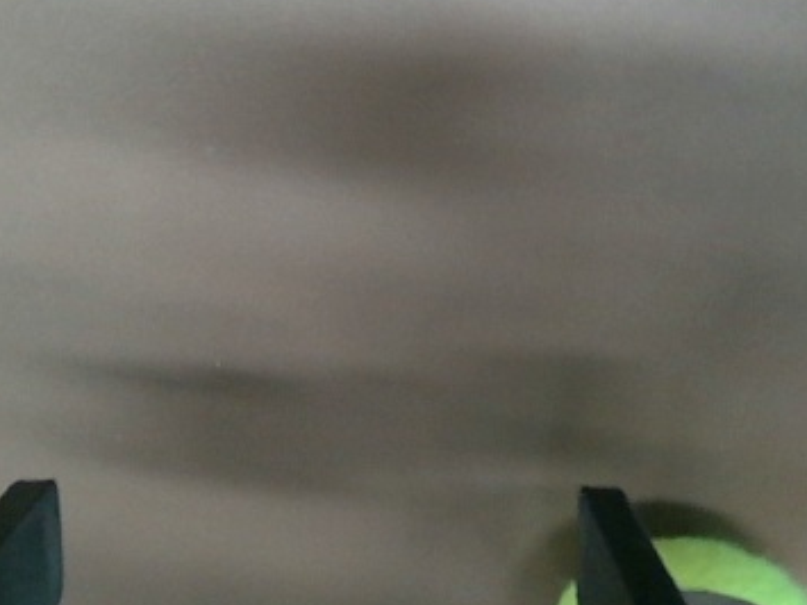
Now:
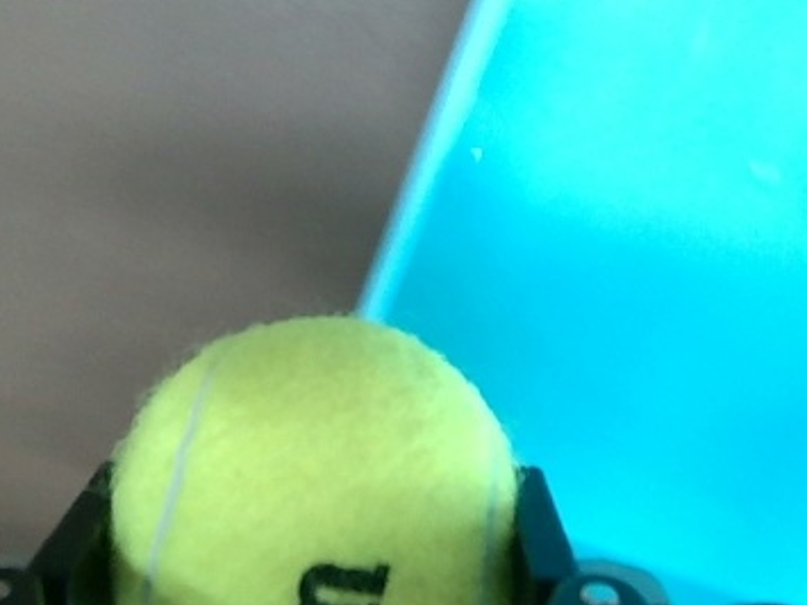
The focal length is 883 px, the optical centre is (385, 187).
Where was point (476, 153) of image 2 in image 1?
out of view
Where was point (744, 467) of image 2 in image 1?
out of view
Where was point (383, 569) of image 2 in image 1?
moved
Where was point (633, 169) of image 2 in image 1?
out of view
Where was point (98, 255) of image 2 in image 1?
[726, 261]
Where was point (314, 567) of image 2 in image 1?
out of view
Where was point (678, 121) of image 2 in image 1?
out of view
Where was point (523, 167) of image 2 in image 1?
out of view
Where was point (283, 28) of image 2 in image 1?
out of view
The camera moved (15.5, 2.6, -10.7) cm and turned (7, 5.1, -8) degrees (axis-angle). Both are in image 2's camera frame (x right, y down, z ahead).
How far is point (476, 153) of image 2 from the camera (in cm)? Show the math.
Same point in image 1: out of view, so can't triangulate
Depth by eye: about 30.2 cm
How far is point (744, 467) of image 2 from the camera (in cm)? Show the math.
Same point in image 1: out of view, so can't triangulate
Depth by eye: about 32.2 cm
